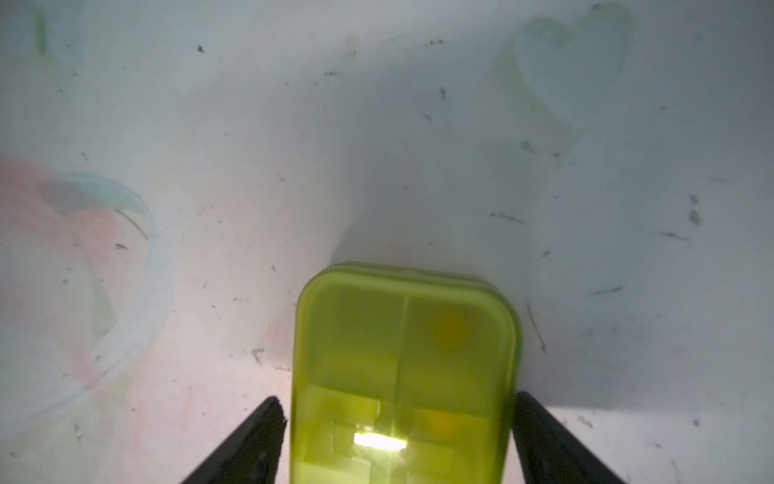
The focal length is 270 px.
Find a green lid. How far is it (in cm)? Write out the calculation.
Position in the image: (377, 402)
Edge pixels: (293, 372), (513, 383)
Size in pixels = √((513 - 293)² + (383 - 372)²) = 220 px
True size ≈ 7.1 cm
Depth = focal length · true size / size in pixels = 270 · 7.1 / 220 = 8.7 cm
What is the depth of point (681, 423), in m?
0.094
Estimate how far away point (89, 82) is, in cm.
10.9
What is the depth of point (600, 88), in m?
0.085
